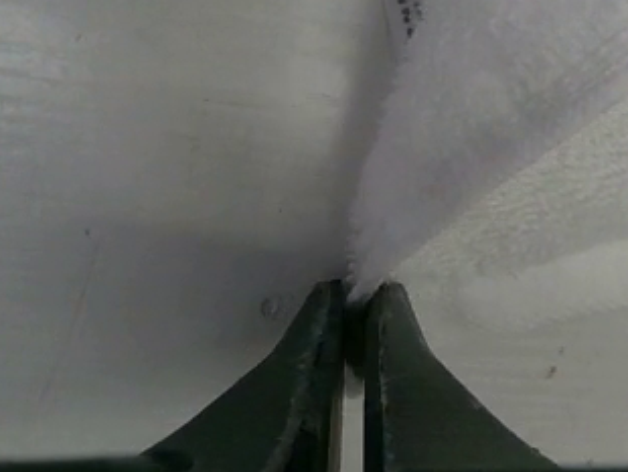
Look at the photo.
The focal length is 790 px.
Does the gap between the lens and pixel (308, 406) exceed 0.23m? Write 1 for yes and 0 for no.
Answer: 0
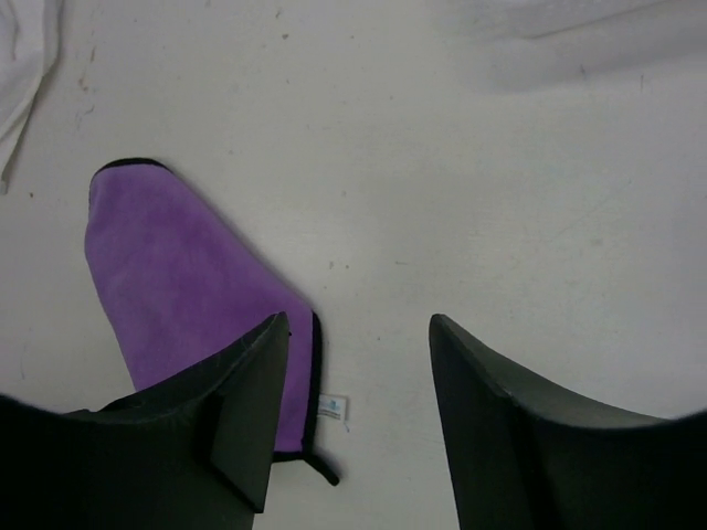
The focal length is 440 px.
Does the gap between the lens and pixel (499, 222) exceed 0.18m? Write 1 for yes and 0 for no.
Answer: 1
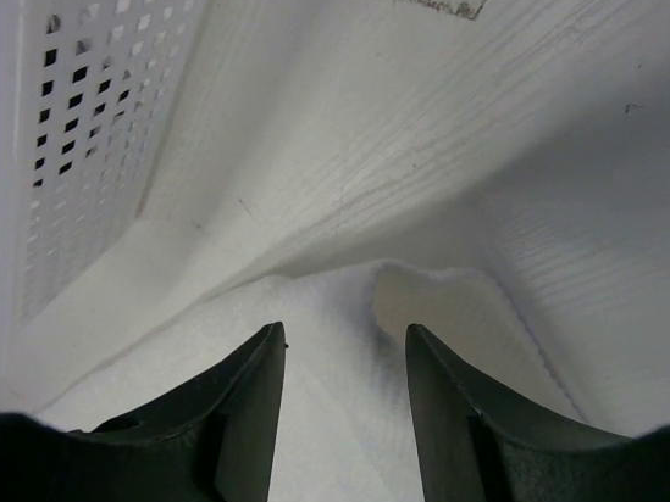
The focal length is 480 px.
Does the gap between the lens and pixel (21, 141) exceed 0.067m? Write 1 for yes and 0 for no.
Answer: 1
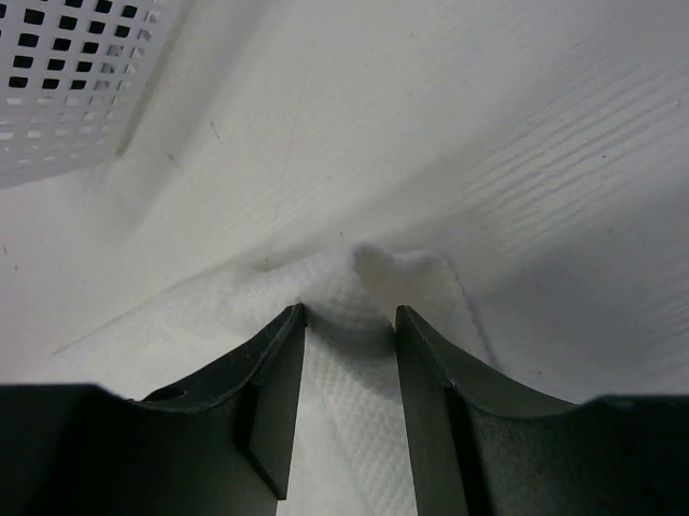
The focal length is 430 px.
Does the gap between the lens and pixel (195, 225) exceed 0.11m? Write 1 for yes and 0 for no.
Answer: 1
